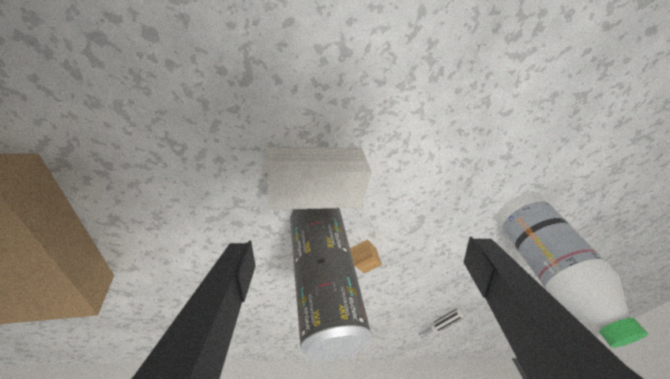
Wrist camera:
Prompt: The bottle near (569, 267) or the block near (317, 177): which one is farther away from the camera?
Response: I think the bottle.

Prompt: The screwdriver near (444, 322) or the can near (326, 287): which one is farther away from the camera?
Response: I think the screwdriver.

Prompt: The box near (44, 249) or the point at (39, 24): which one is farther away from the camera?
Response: I think the box near (44, 249).

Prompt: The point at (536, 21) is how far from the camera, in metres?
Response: 0.220 metres or so.

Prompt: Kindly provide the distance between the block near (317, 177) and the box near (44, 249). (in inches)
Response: Around 8.3 inches.

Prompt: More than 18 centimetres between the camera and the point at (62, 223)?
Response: Yes

